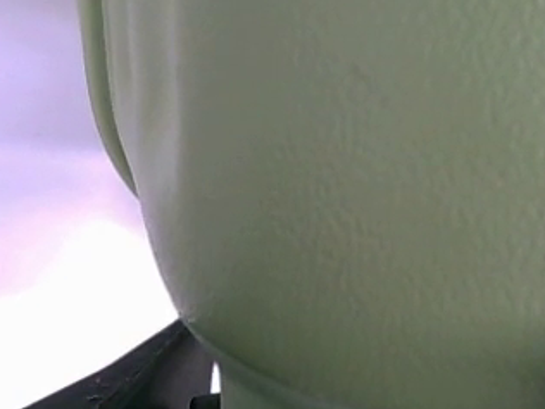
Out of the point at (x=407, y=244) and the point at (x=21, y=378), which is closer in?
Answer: point at (x=407, y=244)
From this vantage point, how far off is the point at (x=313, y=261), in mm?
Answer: 67
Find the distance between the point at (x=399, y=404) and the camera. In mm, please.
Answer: 67
